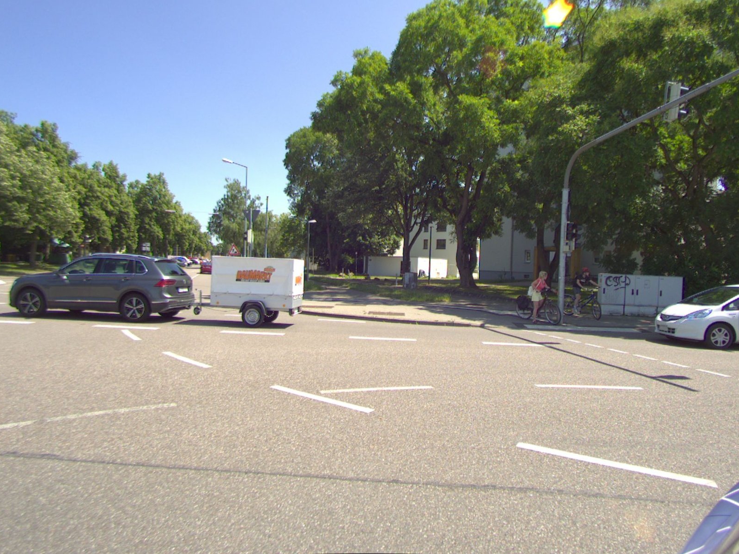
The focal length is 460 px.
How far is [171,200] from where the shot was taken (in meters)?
78.3

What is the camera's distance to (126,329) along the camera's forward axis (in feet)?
32.0

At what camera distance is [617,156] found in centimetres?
1543

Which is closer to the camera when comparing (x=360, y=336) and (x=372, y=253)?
(x=360, y=336)

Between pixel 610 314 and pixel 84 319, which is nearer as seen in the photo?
pixel 84 319

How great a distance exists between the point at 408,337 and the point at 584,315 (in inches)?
347

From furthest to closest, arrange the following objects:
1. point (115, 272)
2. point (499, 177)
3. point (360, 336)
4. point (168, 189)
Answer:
point (168, 189)
point (499, 177)
point (115, 272)
point (360, 336)

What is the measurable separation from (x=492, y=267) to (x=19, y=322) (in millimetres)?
45058

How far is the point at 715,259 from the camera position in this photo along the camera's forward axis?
1683 centimetres

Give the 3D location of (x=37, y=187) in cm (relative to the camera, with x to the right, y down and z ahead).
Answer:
(-2521, -653, 3464)

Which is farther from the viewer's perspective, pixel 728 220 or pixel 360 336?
pixel 728 220

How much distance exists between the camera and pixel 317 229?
215ft

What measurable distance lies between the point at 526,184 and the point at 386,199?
42.2 ft

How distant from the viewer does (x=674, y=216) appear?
17.6 metres

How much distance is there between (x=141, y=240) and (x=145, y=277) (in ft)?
214

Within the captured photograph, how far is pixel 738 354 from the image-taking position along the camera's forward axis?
9.40 metres

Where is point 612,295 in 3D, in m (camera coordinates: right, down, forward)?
(8.81, 0.66, 16.66)

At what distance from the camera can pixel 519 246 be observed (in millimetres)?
48214

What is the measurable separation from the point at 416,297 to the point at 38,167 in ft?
103

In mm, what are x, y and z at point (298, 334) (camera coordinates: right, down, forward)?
(-1565, 1211, 10114)

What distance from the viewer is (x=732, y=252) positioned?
16.5 m

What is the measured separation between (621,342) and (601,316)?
5.42 metres

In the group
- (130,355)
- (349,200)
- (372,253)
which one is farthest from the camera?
(372,253)
